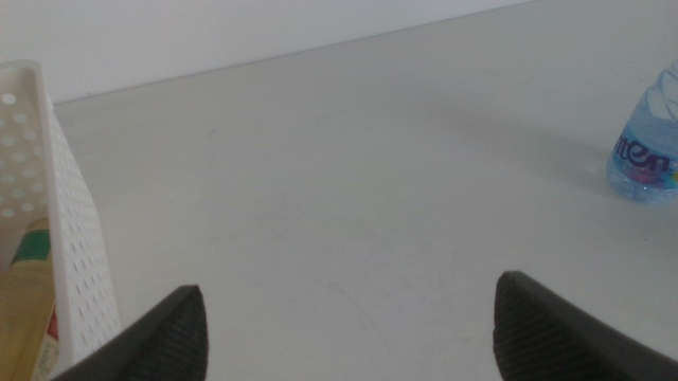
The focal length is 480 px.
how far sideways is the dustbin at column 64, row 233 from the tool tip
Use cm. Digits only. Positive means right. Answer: -13.9
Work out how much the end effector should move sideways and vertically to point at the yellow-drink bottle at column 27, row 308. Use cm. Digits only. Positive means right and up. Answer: -19.6, -10.6
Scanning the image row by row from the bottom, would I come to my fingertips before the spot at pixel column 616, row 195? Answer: yes
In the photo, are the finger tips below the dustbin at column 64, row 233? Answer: yes
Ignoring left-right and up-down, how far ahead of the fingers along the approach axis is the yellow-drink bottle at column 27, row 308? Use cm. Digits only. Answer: 15.1
